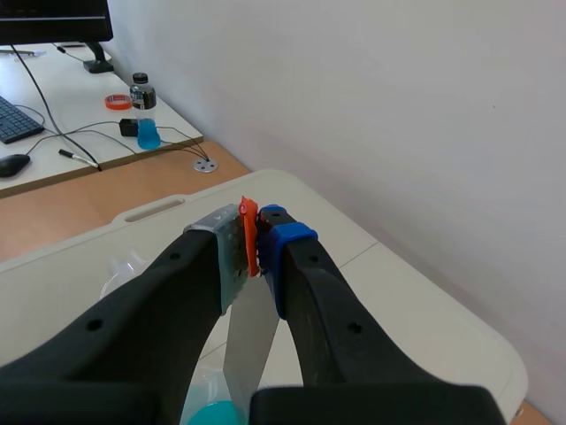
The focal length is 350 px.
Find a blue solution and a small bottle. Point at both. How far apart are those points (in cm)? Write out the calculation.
Blue solution: pixel (148, 136), depth ≈ 107.5 cm
Small bottle: pixel (142, 93), depth ≈ 96.1 cm
Offset in the image plane ≈ 10.2 cm
Depth offset = 107.5 - 96.1 = 11.4 cm
Total distance = sqrt(offset in the image plane^2 + depth offset^2) = sqrt(10.2^2 + 11.4^2) = 15.3 cm
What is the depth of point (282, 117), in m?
0.875
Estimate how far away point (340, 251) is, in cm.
56.4
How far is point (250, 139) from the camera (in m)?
1.012
